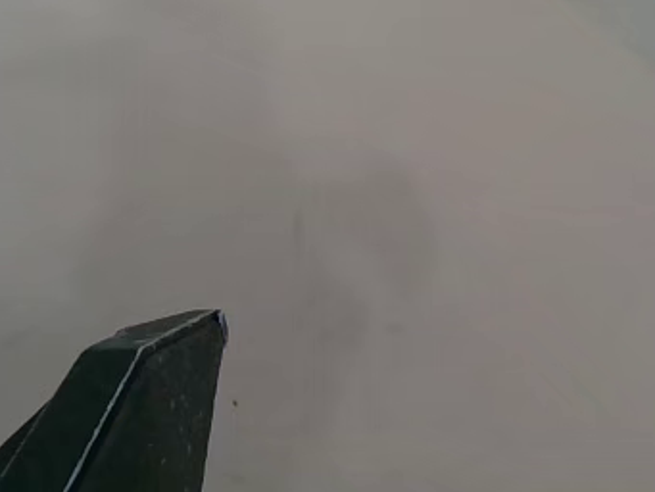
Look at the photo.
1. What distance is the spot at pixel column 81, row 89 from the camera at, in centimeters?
26.2
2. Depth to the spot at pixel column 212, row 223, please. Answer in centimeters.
24.2
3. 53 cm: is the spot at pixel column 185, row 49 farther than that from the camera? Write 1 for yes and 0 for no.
0
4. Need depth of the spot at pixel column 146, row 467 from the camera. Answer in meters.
0.075
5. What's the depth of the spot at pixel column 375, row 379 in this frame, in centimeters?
22.1
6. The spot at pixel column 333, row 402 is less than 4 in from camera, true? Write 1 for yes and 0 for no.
0
